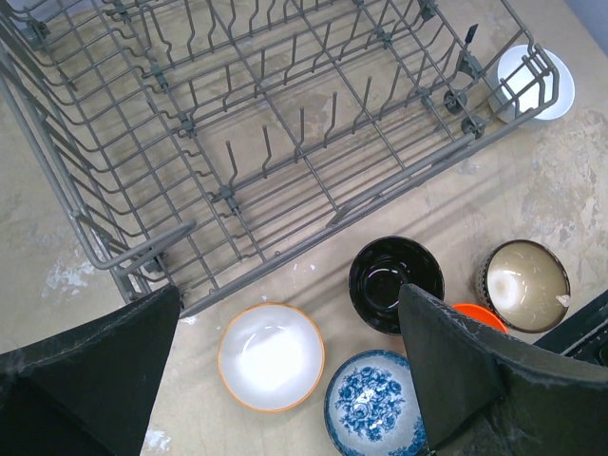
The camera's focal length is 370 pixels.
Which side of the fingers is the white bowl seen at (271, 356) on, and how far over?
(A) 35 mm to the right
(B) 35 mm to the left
B
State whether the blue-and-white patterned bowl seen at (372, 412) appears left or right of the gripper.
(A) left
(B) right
B
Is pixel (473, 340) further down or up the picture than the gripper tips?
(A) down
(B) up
A
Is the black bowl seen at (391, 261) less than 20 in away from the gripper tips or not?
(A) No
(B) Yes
B
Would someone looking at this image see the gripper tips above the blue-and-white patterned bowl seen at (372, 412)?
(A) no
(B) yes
B
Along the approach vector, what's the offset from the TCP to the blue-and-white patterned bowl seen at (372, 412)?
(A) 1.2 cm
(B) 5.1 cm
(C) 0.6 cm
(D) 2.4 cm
B
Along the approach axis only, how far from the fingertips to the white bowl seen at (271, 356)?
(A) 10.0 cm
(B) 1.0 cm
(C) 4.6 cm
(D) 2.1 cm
A
